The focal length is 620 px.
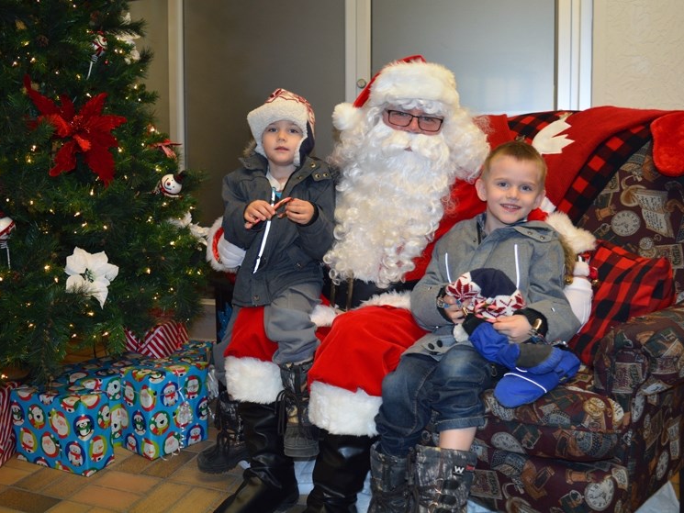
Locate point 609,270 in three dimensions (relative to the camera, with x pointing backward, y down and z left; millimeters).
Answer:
(-1905, 42, -824)

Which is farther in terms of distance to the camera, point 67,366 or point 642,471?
point 67,366

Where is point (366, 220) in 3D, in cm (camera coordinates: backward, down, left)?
(-216, -13, -9)

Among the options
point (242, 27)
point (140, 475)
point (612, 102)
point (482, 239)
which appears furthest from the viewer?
point (242, 27)

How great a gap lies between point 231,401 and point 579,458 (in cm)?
121

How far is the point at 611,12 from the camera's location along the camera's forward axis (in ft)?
10.2

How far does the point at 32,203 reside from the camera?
2.20 m

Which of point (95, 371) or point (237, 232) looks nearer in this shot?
point (237, 232)

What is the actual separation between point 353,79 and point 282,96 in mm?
1510

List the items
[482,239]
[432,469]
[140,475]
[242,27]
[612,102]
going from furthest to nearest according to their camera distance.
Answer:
[242,27] → [612,102] → [140,475] → [482,239] → [432,469]

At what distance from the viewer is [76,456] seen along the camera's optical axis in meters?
2.29

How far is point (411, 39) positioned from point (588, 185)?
171 cm

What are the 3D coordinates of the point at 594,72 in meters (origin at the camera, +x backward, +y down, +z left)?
(-3.16, -0.94, -1.29)

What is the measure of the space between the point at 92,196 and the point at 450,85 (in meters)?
1.41

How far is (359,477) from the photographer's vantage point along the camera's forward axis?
1.81 metres

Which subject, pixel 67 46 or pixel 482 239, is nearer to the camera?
pixel 482 239

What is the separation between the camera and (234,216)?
208 centimetres

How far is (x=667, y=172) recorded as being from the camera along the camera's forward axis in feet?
6.63

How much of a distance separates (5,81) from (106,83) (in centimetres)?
39

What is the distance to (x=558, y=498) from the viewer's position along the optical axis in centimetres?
157

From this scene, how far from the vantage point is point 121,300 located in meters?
2.41

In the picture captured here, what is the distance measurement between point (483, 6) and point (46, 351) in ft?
9.01

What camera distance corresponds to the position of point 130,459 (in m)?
2.42
